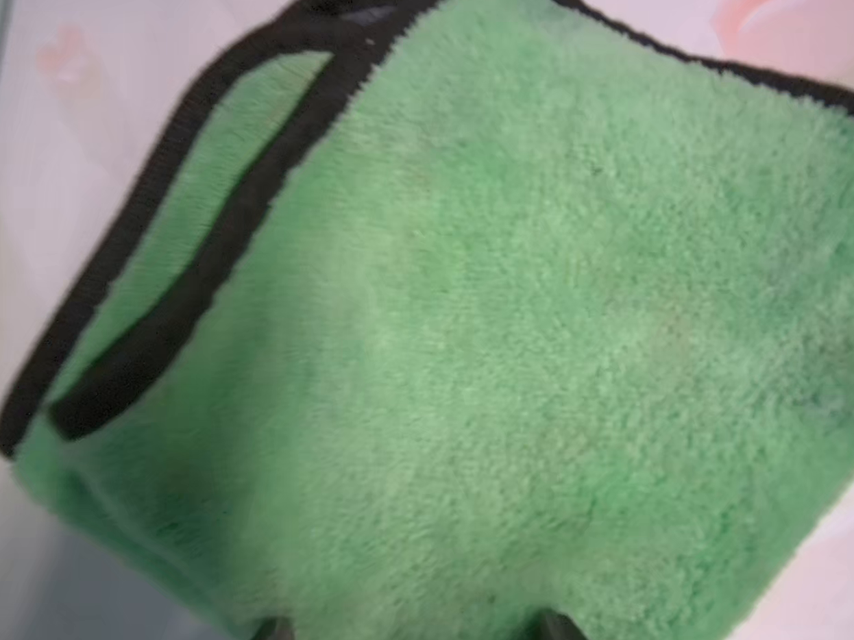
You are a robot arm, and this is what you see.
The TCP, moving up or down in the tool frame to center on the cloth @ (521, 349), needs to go 43 millimetres up.
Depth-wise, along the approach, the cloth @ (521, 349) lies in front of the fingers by 28 millimetres.
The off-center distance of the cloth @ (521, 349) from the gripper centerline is 22 millimetres right.
